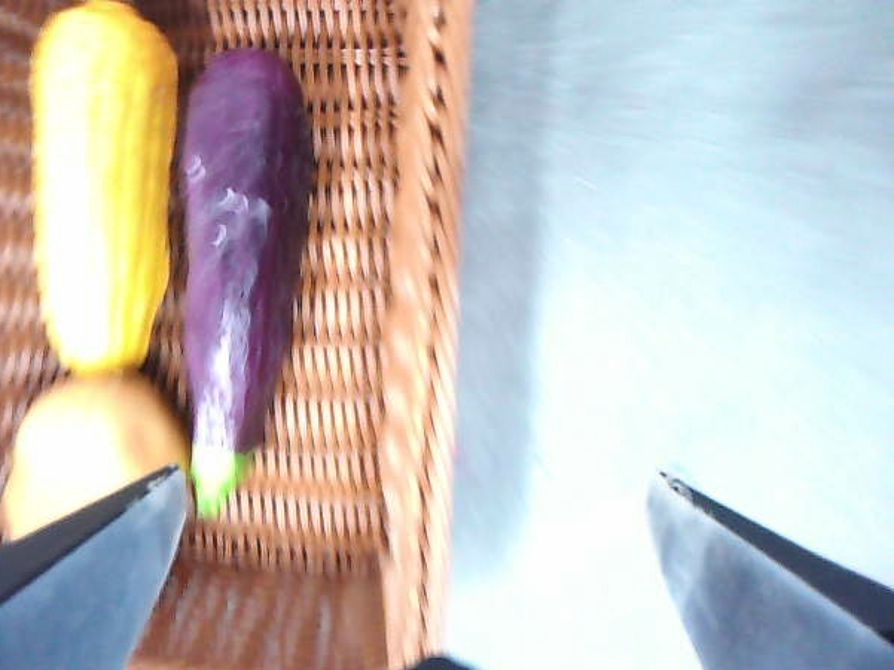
Camera frame vertical offset sign from the gripper axis for the eggplant near [240, 252]: Up
end effector to the eggplant near [240, 252] axial: 10 centimetres
the eggplant near [240, 252] offset from gripper (L/R): Left 6 centimetres
